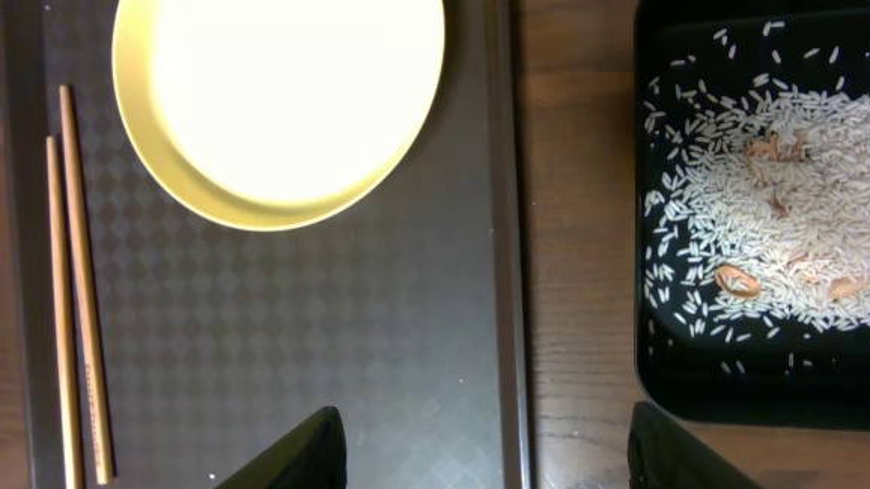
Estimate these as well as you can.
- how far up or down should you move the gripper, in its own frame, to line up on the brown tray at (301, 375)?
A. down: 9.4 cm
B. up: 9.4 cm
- A
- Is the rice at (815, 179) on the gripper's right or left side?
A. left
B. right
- B
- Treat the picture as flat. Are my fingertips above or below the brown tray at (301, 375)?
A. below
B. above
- A
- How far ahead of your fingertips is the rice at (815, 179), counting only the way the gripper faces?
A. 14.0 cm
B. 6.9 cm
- A
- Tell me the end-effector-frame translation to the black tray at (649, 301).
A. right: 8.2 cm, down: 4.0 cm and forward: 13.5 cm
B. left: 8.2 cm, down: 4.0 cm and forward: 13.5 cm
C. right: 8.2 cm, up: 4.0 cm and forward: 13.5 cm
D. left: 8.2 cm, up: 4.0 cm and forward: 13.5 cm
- A
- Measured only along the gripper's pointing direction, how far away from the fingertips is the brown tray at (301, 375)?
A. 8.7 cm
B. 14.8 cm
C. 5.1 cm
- B
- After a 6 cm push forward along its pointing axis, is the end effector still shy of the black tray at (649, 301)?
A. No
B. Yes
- B
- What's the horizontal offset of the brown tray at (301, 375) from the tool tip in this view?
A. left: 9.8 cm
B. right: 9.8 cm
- A
